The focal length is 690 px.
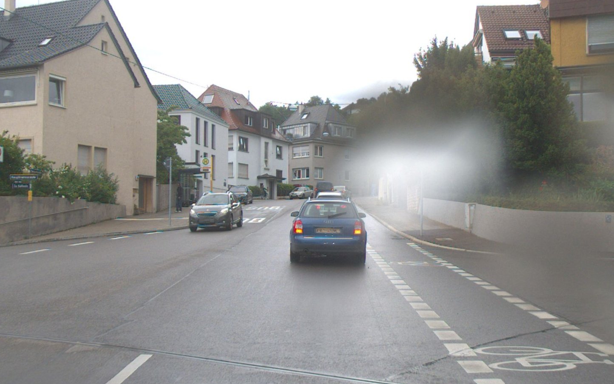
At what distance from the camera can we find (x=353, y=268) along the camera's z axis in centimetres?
1469

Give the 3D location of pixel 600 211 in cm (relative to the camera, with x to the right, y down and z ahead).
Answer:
(871, 56, 1993)

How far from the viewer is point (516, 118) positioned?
864 inches

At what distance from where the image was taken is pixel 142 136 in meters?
43.0

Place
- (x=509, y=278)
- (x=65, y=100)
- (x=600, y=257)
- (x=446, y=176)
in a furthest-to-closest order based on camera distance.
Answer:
(x=65, y=100) → (x=446, y=176) → (x=600, y=257) → (x=509, y=278)

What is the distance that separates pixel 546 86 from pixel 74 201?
20.4 metres

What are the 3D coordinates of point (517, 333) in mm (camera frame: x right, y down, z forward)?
(2403, 1538, 7705)

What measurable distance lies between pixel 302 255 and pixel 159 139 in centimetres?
3688

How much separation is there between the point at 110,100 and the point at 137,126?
5.60 m

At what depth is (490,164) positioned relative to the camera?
2381cm

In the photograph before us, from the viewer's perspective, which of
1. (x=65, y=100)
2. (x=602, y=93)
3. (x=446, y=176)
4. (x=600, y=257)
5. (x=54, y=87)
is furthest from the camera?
(x=54, y=87)

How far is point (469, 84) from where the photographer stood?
24359 mm

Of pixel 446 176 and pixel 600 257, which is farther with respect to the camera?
pixel 446 176

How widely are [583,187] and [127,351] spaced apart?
1822cm

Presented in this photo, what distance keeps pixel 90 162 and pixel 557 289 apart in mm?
29015

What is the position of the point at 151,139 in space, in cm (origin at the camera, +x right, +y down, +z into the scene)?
(-980, -317, 4385)

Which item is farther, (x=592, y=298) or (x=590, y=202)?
(x=590, y=202)

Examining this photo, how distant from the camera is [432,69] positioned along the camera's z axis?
3574cm

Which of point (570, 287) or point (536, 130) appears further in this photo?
point (536, 130)

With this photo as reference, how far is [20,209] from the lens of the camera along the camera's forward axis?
1145 inches

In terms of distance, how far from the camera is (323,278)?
42.4 feet

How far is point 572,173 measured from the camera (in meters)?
22.4

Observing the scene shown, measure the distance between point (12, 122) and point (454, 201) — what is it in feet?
70.0
